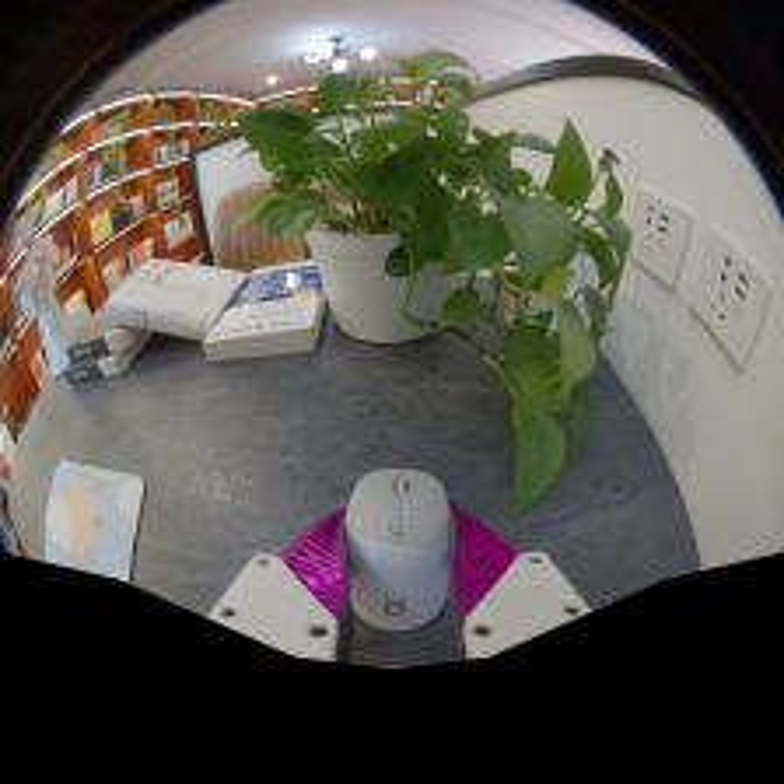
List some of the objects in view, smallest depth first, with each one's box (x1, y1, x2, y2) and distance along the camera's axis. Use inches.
- book: [105, 259, 245, 340], 13.1 in
- book: [203, 262, 326, 360], 13.4 in
- wooden chair: [214, 182, 304, 273], 42.0 in

